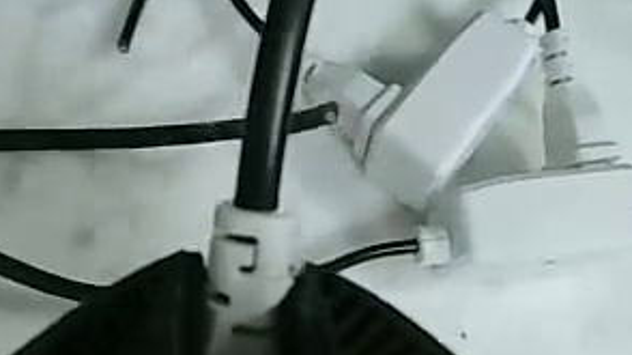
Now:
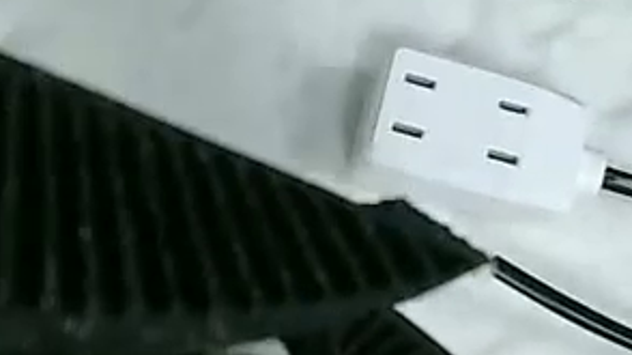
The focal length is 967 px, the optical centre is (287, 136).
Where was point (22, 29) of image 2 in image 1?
out of view
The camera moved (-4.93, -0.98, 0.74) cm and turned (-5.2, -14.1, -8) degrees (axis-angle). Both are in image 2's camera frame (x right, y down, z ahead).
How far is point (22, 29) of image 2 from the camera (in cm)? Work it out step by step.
In image 1: out of view, so can't triangulate
Estimated depth ~ 23.9 cm
